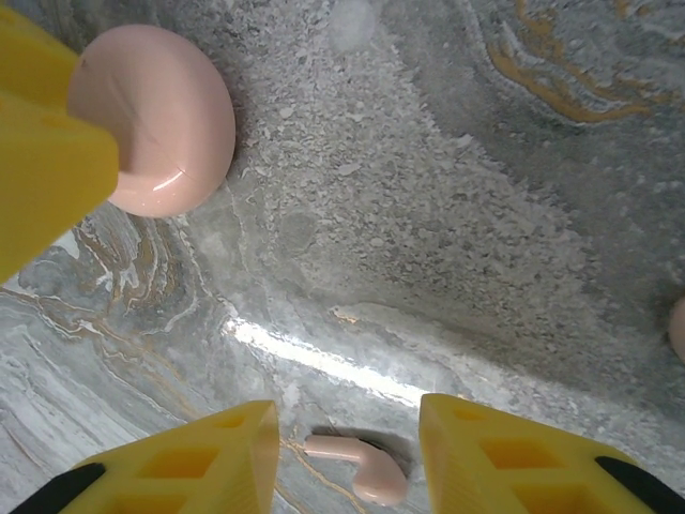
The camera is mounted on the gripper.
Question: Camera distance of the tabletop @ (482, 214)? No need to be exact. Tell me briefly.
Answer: About 101 mm.

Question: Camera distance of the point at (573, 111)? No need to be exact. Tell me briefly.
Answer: About 90 mm.

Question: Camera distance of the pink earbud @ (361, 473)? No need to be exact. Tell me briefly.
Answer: About 118 mm.

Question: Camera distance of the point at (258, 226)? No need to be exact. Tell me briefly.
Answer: About 122 mm.

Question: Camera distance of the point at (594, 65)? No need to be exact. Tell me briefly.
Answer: About 86 mm.

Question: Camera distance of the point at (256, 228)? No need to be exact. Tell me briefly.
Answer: About 123 mm.

